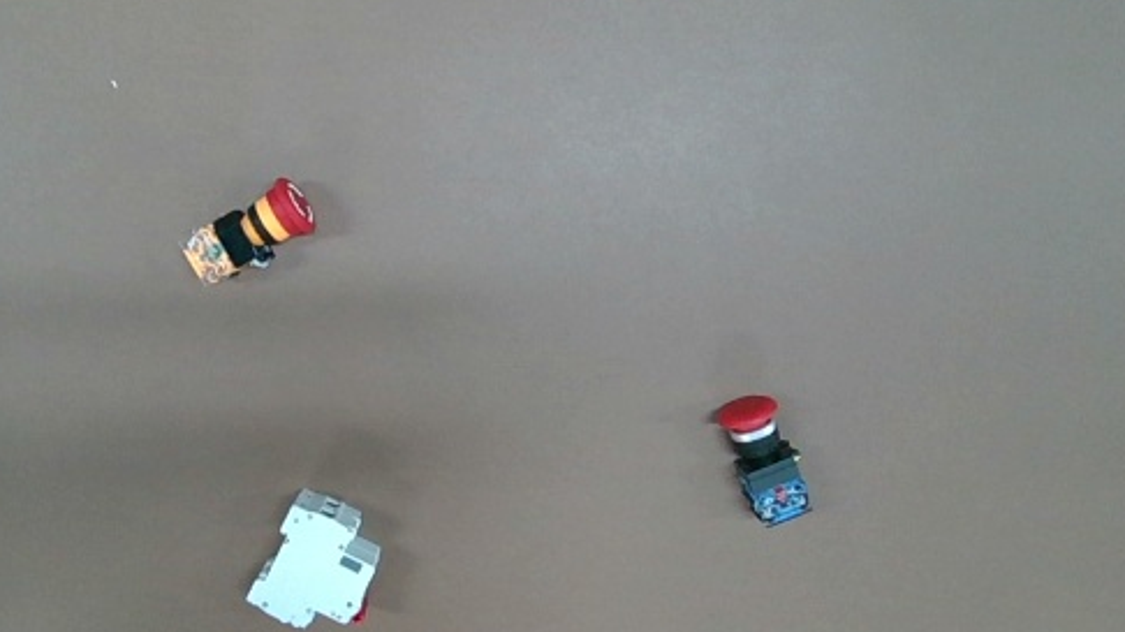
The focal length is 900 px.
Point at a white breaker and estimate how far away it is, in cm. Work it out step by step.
Location: (313, 561)
Edges: (293, 626), (351, 507)
Span in the image = √((351 − 293)² + (626 − 507)²) = 132 px
Real span ≈ 8.3 cm
Depth = focal length × real span ÷ span in the image = 900 × 8.3 ÷ 132 = 56.6 cm
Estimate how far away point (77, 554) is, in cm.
60.5
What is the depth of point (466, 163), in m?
0.561
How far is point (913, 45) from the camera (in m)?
0.545
